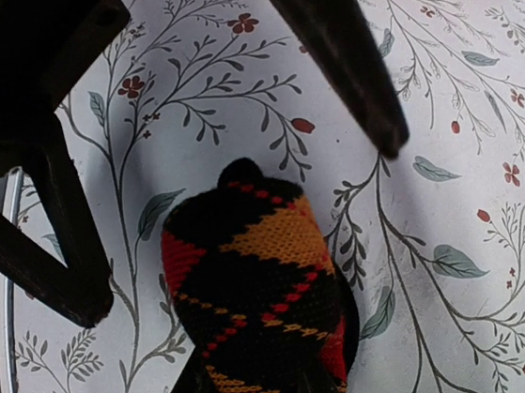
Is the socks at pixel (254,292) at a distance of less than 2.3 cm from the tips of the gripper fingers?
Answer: No.
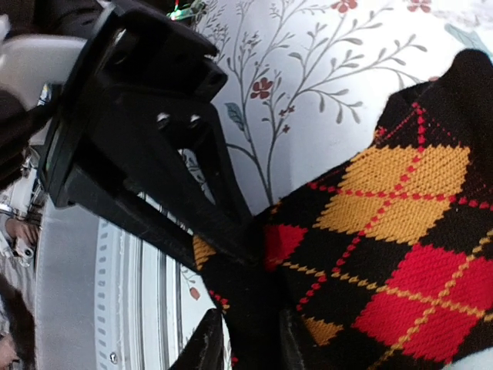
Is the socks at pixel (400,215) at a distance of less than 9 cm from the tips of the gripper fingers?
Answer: Yes.
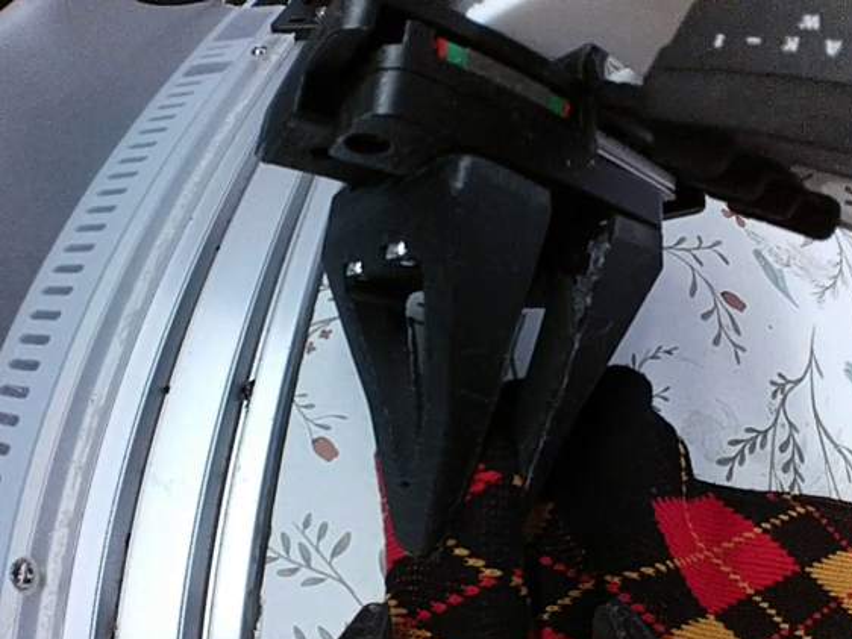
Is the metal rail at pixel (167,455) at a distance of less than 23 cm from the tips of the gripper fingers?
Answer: Yes.
